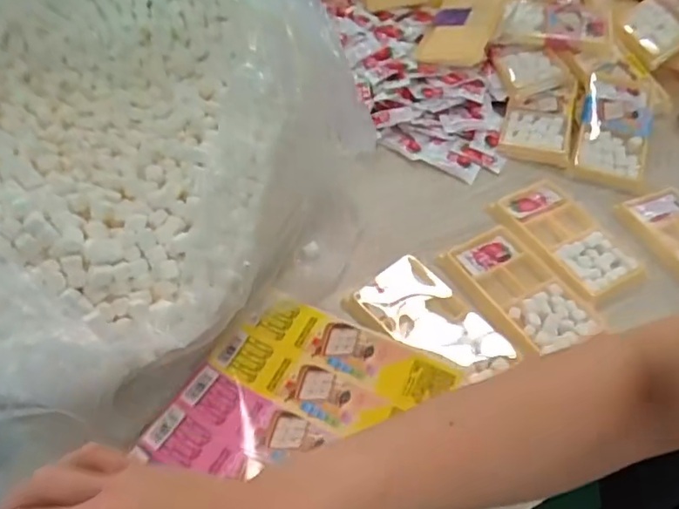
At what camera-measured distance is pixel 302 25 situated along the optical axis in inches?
17.85

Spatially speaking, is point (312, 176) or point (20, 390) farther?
point (312, 176)

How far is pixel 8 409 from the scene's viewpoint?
0.298m

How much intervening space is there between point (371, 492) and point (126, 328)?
186 millimetres

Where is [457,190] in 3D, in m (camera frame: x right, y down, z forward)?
(0.120, -0.065, 0.575)

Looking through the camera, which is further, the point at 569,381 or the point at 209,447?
the point at 209,447

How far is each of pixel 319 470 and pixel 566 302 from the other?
28.3cm

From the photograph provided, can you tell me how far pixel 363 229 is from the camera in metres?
0.522

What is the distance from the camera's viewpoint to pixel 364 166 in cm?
55.9

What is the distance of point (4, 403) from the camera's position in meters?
0.297

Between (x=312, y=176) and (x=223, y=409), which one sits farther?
(x=312, y=176)

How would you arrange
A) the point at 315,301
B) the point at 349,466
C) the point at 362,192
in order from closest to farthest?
the point at 349,466
the point at 315,301
the point at 362,192

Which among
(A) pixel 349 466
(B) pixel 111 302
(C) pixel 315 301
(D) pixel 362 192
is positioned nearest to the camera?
(A) pixel 349 466

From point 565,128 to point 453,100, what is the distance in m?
0.123

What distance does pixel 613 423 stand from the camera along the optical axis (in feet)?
0.955

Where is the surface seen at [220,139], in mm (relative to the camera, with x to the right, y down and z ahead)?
(-89, -86, 425)

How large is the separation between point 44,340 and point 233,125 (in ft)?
0.665

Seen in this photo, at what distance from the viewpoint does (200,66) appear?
0.486 metres

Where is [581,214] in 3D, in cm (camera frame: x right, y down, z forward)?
(23.5, -3.9, 54.8)

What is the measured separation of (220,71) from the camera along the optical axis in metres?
0.469

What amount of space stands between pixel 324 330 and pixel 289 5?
0.837 feet

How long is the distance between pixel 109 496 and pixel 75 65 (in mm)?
386

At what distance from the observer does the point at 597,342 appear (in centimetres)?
30.3
